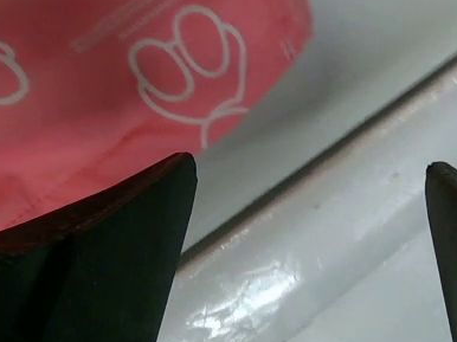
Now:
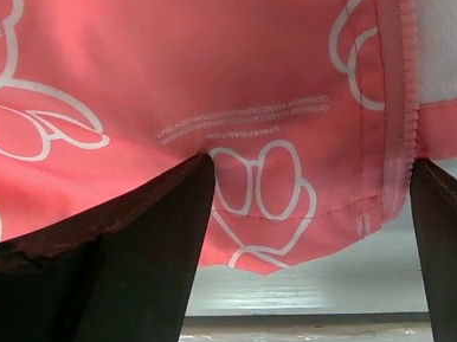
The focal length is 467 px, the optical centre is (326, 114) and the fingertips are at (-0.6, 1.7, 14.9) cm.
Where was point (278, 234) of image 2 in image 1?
[228, 85]
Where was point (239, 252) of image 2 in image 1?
[205, 128]
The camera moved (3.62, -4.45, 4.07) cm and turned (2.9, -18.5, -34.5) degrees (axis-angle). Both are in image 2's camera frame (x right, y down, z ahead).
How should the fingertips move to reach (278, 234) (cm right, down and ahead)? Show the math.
Match in image 1: (228, 85)
Lens distortion: small
Without the rotation = (228, 85) rotated by (-2.9, 18.5, 34.5) degrees = (398, 102)
Parallax in y = 102 − 234 = -132 px
Pixels from centre = 102 − 114 = -12 px
Depth = (focal length × move down − pixels from centre × move ahead) / parallax = (467 × (-4.45) − (-12) × 4.07) / (-132) = (-2078.15 − (-48.84)) / (-132) = -2029.31 / (-132) = 15.4 cm
Right of the camera = (x − centre x) × depth / focal length = (278 − 326) × 15.4 / 467 = -1.6 cm
Down from the camera = (y − centre y) × depth / focal length = (234 − 114) × 15.4 / 467 = 4.0 cm
Offset = (right, down, depth) − fingertips = (-1.6, 4.0, 15.4) − (-0.6, 1.7, 14.9) = (-1.0, 2.3, 0.5) cm
Between the fingers? no
